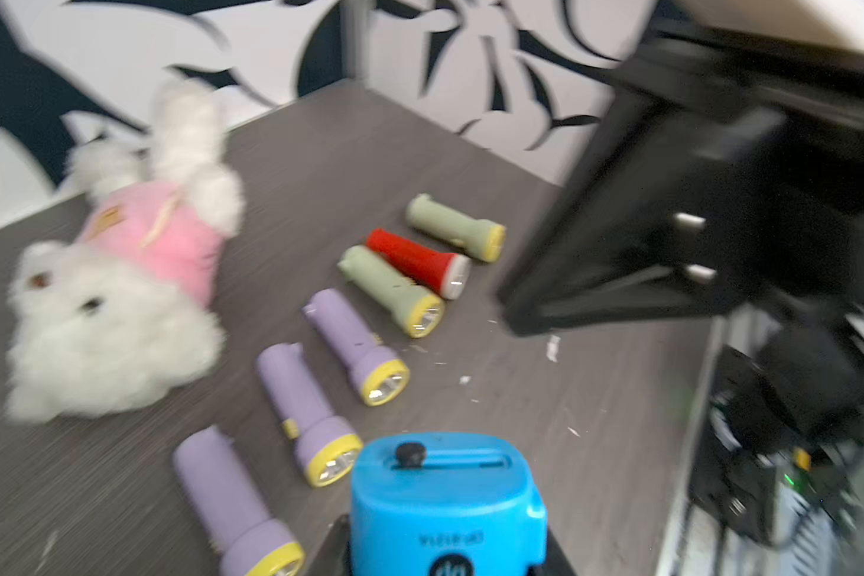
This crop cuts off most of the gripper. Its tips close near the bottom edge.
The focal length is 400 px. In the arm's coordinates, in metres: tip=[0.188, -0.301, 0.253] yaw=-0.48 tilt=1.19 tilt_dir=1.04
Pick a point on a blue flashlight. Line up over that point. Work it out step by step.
Blue flashlight: at (447, 524)
Where the gripper would land: (432, 538)
Offset right in the image ≈ -0.002 m
Offset up in the image ≈ -0.005 m (measured parallel to the ground, though from here the point appears above the landing spot)
Image right, in the arm's axes = (cos(yaw), sin(yaw)) = (cos(-0.48), sin(-0.48)) = (0.887, -0.462)
Image up, in the arm's axes = (-sin(yaw), cos(yaw)) = (0.462, 0.887)
Move = offset right · image right + offset up · image up = -0.002 · (0.887, -0.462) + (-0.005) · (0.462, 0.887) = (-0.004, -0.004) m
Target = tip + move = (0.188, -0.301) + (-0.004, -0.004) = (0.184, -0.305) m
Distance to move = √((-0.004)² + (-0.004)²) = 0.006 m
Lined up already (within 0.02 m)? 0.006 < 0.02, so yes
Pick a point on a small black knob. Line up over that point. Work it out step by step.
Small black knob: at (409, 453)
Where the gripper would land: (432, 538)
Offset right in the image ≈ -0.008 m
Offset up in the image ≈ 0.008 m
Image right, in the arm's axes = (cos(yaw), sin(yaw)) = (cos(-0.48), sin(-0.48)) = (0.887, -0.462)
Image up, in the arm's axes = (-sin(yaw), cos(yaw)) = (0.462, 0.887)
Move = offset right · image right + offset up · image up = -0.008 · (0.887, -0.462) + 0.008 · (0.462, 0.887) = (-0.003, 0.011) m
Target = tip + move = (0.188, -0.301) + (-0.003, 0.011) = (0.185, -0.290) m
Distance to move = √((-0.003)² + 0.011²) = 0.011 m
Lined up already (within 0.02 m)? 0.011 < 0.02, so yes
